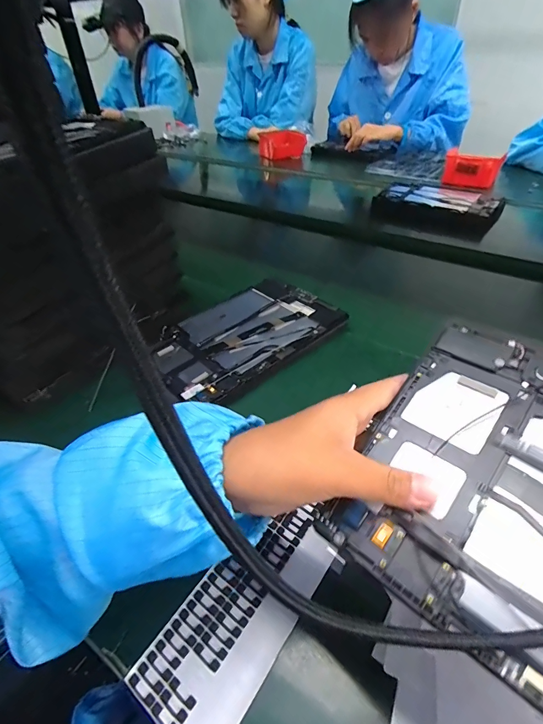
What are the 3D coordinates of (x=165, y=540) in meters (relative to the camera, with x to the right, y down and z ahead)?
(-0.048, 0.081, 0.166)

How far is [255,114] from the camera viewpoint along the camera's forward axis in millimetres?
1437

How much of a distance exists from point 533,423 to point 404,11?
1.324m

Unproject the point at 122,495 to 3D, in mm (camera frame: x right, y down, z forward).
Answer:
(-70, 62, 172)

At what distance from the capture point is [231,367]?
41.1 centimetres

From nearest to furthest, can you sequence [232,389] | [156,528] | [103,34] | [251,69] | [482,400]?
[156,528], [482,400], [232,389], [251,69], [103,34]

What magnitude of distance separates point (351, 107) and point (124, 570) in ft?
5.011

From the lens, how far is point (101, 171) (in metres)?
0.341

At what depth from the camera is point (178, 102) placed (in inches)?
68.16

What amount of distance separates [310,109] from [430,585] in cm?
166.7

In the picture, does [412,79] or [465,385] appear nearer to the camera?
[465,385]

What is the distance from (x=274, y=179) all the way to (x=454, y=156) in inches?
31.11

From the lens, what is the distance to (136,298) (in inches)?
17.75

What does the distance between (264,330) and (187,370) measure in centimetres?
11.0

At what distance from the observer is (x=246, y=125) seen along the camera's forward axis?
4.697ft

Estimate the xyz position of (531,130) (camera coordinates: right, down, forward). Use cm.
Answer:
(69.6, -61.9, 98.5)

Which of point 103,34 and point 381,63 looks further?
point 103,34

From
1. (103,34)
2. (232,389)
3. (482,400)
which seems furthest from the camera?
(103,34)

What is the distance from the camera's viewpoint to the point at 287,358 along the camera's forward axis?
0.425 m

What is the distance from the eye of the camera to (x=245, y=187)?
168.1 cm

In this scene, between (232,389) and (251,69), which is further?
(251,69)

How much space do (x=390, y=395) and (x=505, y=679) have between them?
0.410 ft

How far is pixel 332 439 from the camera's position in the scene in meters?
0.178
